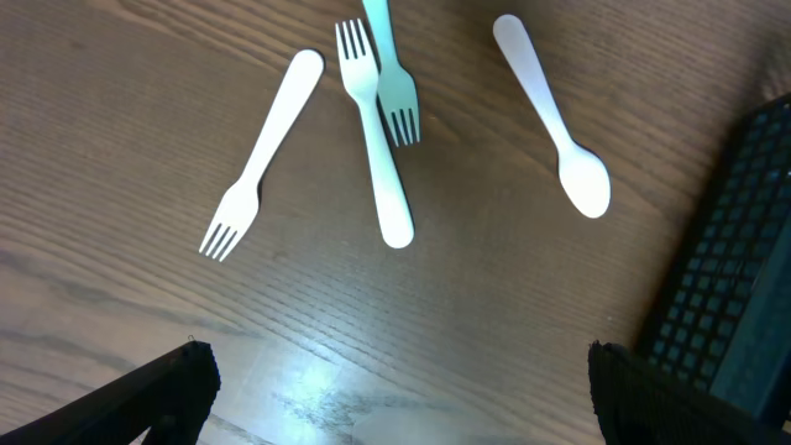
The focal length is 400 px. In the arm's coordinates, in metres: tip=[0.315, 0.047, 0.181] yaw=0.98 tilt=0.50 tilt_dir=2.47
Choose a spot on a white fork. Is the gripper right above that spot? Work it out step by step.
White fork: pixel (235, 215)
Spot straight below the gripper: (385, 280)
Gap right in the picture ≈ -0.107 m
Gap up in the picture ≈ 0.046 m
Picture right, in the arm's axes = (cos(yaw), sin(yaw)) = (cos(0.98), sin(0.98)) = (0.557, 0.830)
Picture up, in the arm's axes = (-sin(yaw), cos(yaw)) = (-0.830, 0.557)
Move = gap right · picture right + gap up · picture up = -0.107 · (0.557, 0.830) + 0.046 · (-0.830, 0.557) = (-0.098, -0.063) m
Target = tip + move = (0.315, 0.047) + (-0.098, -0.063) = (0.217, -0.016) m
Length of the move = √((-0.098)² + (-0.063)²) = 0.117 m
Lined up (within 0.02 m)? 0.117 ≥ 0.02, so no
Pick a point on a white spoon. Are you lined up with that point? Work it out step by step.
White spoon: pixel (583, 174)
Spot straight below the gripper: (385, 280)
Gap right in the picture ≈ 0.141 m
Gap up in the picture ≈ 0.077 m
Picture right, in the arm's axes = (cos(yaw), sin(yaw)) = (cos(0.98), sin(0.98)) = (0.557, 0.830)
Picture up, in the arm's axes = (-sin(yaw), cos(yaw)) = (-0.830, 0.557)
Move = gap right · picture right + gap up · picture up = 0.141 · (0.557, 0.830) + 0.077 · (-0.830, 0.557) = (0.015, 0.160) m
Target = tip + move = (0.315, 0.047) + (0.015, 0.160) = (0.330, 0.207) m
Length of the move = √(0.015² + 0.160²) = 0.161 m
Lined up (within 0.02 m)? 0.161 ≥ 0.02, so no
